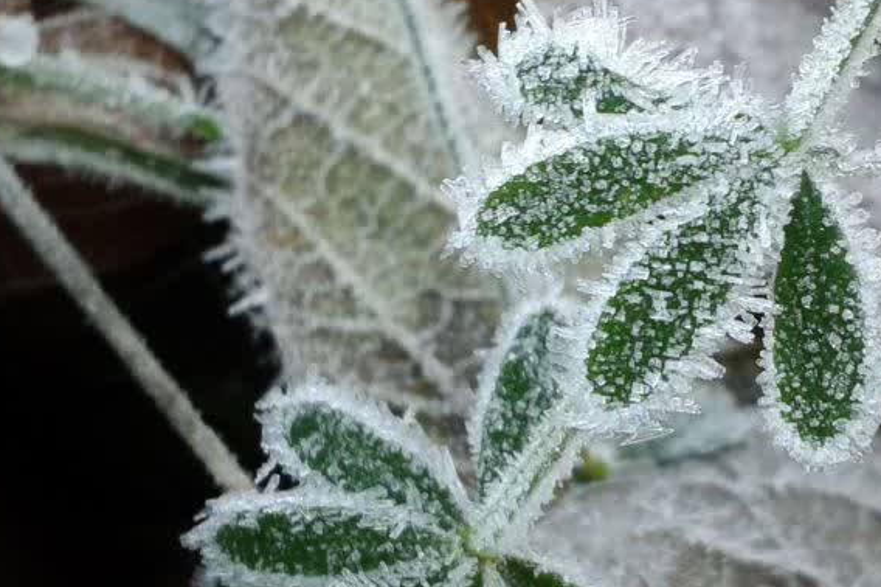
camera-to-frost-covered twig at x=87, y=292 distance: 14 centimetres
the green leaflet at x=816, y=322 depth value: 11 centimetres
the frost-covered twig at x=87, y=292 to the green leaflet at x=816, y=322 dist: 5 centimetres
